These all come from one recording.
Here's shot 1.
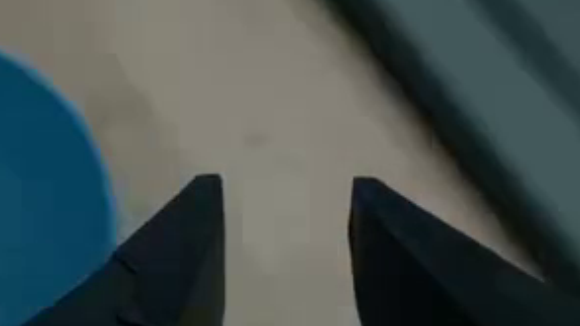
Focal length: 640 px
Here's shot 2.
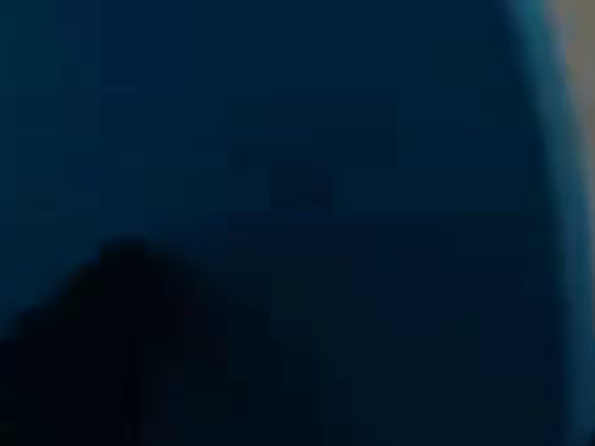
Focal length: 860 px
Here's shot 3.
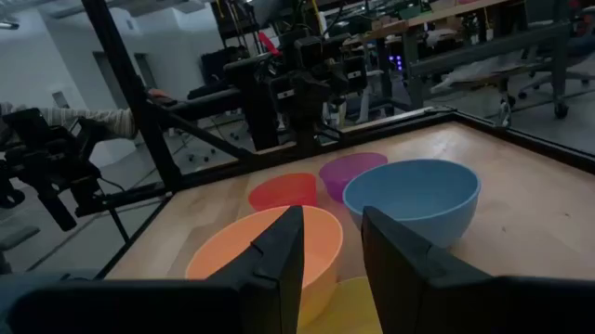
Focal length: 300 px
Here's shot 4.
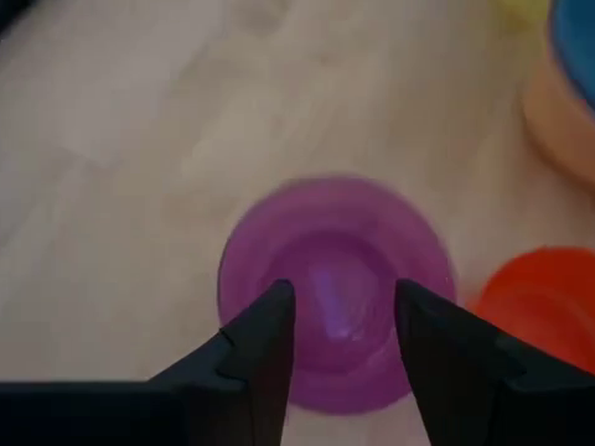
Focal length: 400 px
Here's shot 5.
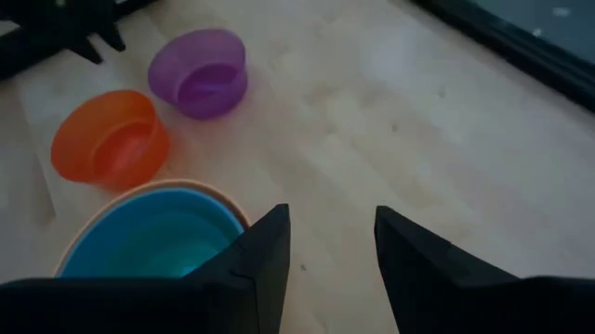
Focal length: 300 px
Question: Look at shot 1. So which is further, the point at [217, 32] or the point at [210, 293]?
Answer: point at [217, 32]

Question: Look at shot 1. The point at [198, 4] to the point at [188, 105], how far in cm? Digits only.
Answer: 6.2

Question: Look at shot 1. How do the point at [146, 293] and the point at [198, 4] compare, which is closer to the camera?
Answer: point at [146, 293]

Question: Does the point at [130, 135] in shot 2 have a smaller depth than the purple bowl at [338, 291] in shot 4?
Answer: Yes

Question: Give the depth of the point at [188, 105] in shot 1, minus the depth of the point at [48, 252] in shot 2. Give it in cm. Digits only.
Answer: 20.8

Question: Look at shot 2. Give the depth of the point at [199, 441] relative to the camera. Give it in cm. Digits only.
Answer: 11.5

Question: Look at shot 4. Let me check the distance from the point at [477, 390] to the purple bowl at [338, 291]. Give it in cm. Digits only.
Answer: 18.0

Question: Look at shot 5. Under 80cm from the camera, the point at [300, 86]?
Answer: Yes

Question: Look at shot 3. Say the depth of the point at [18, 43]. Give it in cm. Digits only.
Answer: 402.3

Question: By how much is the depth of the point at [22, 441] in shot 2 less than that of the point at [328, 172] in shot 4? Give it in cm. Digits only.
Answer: 21.0

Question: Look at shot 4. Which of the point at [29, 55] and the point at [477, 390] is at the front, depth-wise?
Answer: point at [477, 390]

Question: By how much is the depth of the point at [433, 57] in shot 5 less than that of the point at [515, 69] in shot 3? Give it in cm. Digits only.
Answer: 198.9

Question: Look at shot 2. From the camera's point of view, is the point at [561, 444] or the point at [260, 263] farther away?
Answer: point at [260, 263]

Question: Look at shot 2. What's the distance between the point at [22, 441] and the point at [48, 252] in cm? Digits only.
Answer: 6.0

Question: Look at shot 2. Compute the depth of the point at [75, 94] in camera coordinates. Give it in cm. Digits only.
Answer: 11.0

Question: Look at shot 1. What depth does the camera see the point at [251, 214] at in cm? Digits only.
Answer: 32.1

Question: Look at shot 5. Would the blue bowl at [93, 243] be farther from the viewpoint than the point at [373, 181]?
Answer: No

